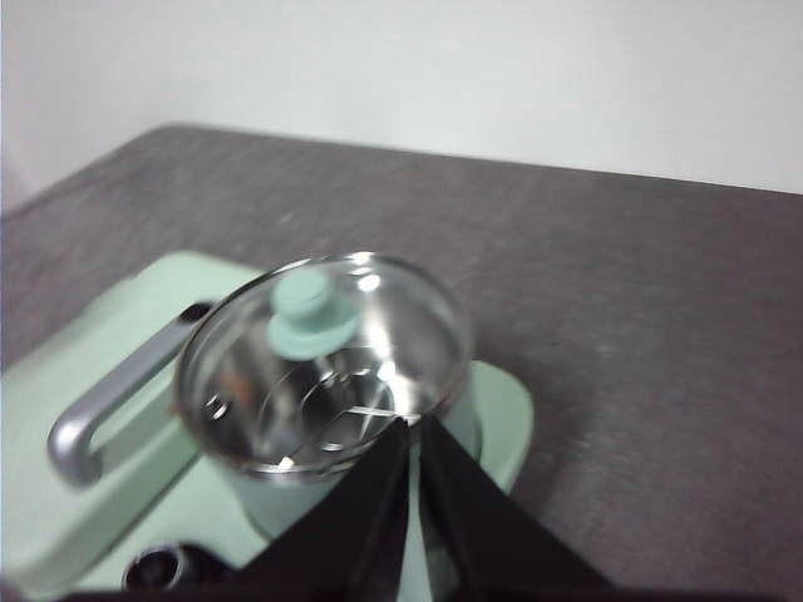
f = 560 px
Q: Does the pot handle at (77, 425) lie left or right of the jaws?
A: It's left for the pot handle at (77, 425).
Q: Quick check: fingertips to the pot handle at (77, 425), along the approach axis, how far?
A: Roughly 0.161m.
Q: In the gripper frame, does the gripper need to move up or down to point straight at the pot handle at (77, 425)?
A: Move the gripper down.
